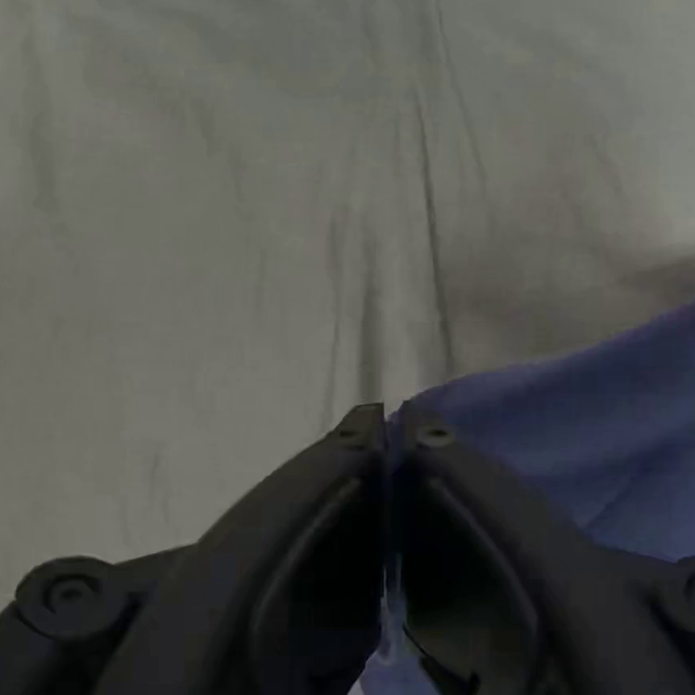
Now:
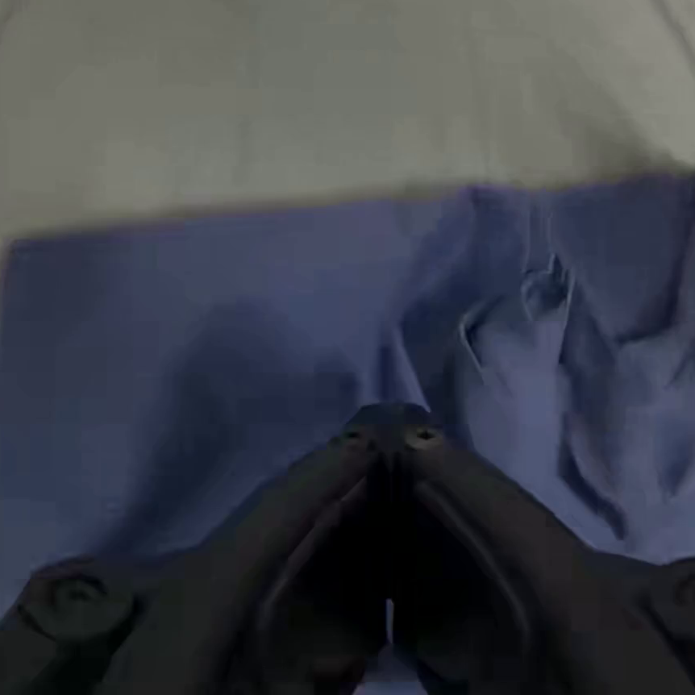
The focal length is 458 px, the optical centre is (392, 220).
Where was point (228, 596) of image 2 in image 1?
on the gripper
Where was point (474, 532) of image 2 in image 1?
on the gripper
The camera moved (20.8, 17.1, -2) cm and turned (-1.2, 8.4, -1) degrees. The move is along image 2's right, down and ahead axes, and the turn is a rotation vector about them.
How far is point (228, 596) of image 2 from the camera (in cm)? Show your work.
Match in image 1: it moves with the camera, so can't triangulate
Estimated depth ~ 4.5 cm
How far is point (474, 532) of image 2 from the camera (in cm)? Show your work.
Match in image 1: it moves with the camera, so can't triangulate
Estimated depth ~ 6.0 cm
